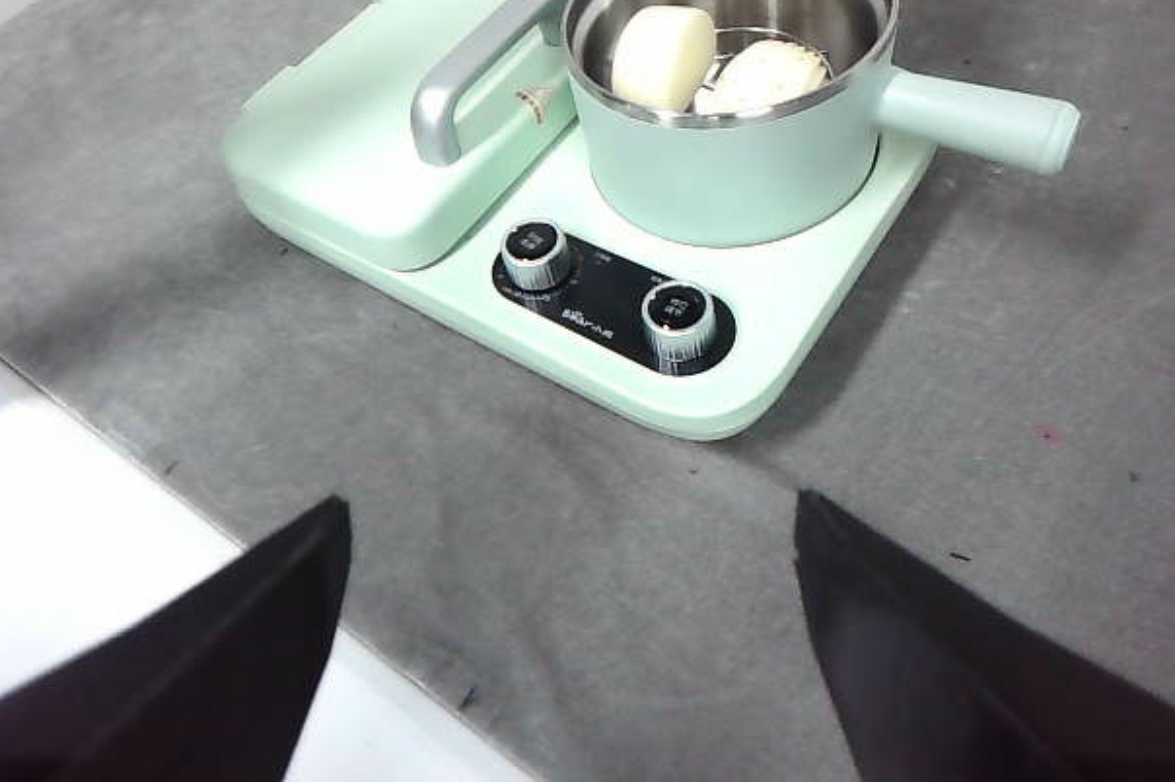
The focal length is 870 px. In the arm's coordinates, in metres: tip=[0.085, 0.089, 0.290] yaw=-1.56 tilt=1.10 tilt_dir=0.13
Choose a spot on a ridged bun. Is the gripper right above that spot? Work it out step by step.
Ridged bun: pixel (771, 76)
Going straight down, the gripper lands: below the image
Error right in the image ≈ 0.065 m
Error up in the image ≈ 0.300 m
Image right, in the arm's axes = (cos(yaw), sin(yaw)) = (cos(-1.56), sin(-1.56)) = (0.011, -1.000)
Image up, in the arm's axes = (-sin(yaw), cos(yaw)) = (1.000, 0.011)
Move = error right × image right + error up × image up = 0.065 × (0.011, -1.000) + 0.300 × (1.000, 0.011) = (0.301, -0.062) m
New position = tip + move = (0.085, 0.089) + (0.301, -0.062) = (0.386, 0.027) m
Distance to move = √(0.301² + (-0.062)²) = 0.307 m
Lined up (within 0.02 m)? 0.307 ≥ 0.02, so no
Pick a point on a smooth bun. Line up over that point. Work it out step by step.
Smooth bun: pixel (660, 57)
Going straight down, the gripper lands: below the image
Error right in the image ≈ 0.015 m
Error up in the image ≈ 0.326 m
Image right, in the arm's axes = (cos(yaw), sin(yaw)) = (cos(-1.56), sin(-1.56)) = (0.011, -1.000)
Image up, in the arm's axes = (-sin(yaw), cos(yaw)) = (1.000, 0.011)
Move = error right × image right + error up × image up = 0.015 × (0.011, -1.000) + 0.326 × (1.000, 0.011) = (0.326, -0.011) m
New position = tip + move = (0.085, 0.089) + (0.326, -0.011) = (0.411, 0.078) m
Distance to move = √(0.326² + (-0.011)²) = 0.326 m
Lined up to begin with (within 0.02 m)? 0.326 ≥ 0.02, so no
